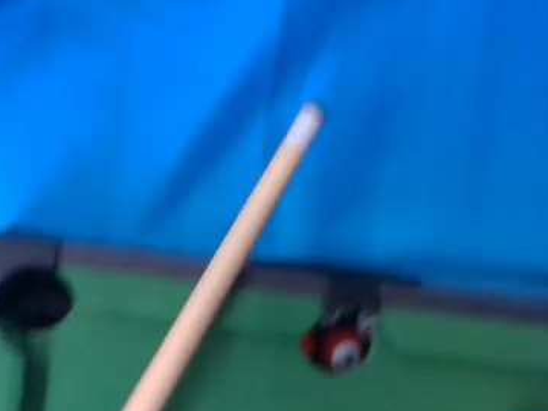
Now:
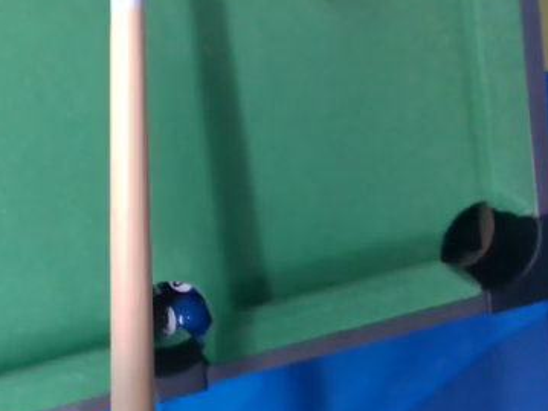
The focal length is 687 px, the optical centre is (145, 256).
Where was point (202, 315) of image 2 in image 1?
out of view
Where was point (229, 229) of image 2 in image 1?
out of view
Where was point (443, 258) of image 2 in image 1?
out of view
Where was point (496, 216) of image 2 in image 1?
out of view
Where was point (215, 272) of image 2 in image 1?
out of view
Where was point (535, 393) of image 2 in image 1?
out of view
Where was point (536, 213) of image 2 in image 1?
out of view
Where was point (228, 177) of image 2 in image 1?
out of view
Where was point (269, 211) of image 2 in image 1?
out of view
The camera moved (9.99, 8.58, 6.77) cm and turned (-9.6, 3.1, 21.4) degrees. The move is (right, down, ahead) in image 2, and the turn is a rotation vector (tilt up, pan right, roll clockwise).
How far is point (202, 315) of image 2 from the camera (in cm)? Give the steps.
In image 1: out of view, so can't triangulate
Depth by eye ≈ 33.2 cm
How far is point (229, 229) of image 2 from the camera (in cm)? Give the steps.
In image 1: out of view, so can't triangulate
Depth by eye ≈ 30.8 cm
